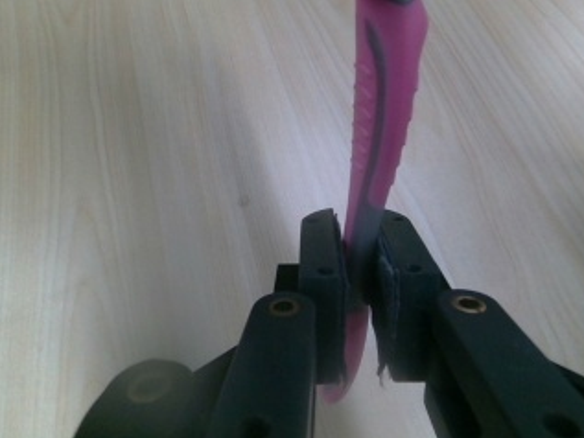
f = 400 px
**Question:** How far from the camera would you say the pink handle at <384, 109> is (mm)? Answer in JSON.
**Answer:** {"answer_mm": 67}

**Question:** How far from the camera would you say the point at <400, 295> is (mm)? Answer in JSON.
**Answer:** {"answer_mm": 74}

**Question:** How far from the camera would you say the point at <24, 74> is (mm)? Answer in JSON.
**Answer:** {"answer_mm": 252}

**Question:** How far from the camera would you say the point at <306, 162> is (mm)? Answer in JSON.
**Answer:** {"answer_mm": 206}

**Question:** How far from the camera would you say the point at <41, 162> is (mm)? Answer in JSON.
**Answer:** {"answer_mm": 220}

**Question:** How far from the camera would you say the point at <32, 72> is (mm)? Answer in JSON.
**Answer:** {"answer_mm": 252}

